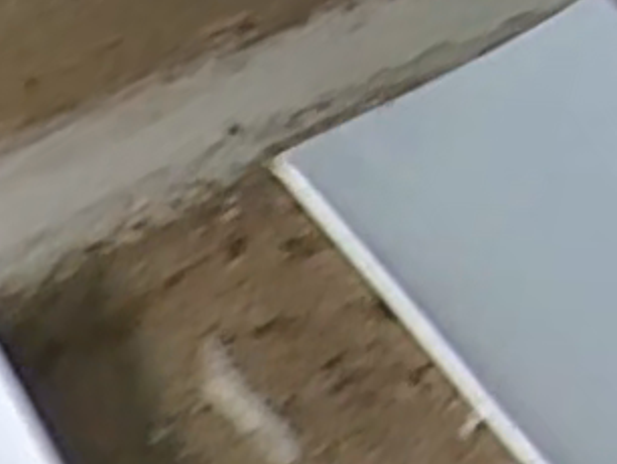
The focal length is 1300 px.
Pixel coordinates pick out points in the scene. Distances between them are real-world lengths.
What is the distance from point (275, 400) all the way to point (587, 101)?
251 millimetres

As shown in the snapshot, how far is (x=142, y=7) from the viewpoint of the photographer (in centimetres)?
83.3

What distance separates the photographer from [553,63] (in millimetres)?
739

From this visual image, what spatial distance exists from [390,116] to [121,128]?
15.9 cm

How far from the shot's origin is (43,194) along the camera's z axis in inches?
28.03

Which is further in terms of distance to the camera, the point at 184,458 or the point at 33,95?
the point at 33,95

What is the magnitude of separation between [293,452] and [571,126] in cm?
24.9

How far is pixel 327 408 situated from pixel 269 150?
0.187 m

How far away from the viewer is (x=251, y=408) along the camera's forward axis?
60.8cm

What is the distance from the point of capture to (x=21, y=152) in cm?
74.1

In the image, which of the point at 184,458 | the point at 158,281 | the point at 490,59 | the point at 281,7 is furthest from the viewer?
the point at 281,7

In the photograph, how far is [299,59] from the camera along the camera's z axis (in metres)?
0.800

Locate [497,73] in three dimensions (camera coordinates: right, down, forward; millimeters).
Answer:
(107, -90, 735)

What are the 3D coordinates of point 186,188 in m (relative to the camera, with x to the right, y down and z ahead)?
(-0.067, -0.024, 0.723)

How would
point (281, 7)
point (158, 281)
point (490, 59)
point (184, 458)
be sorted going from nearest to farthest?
point (184, 458) < point (158, 281) < point (490, 59) < point (281, 7)

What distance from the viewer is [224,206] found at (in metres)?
0.709

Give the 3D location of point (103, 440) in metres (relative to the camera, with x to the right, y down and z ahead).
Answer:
(-0.093, 0.095, 0.602)

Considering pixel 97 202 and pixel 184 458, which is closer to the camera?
pixel 184 458

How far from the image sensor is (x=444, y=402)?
1.981 feet

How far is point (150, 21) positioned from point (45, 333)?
0.251 m

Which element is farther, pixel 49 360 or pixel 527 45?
pixel 527 45

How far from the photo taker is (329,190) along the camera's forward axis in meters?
0.682

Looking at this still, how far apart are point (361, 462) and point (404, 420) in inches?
1.19
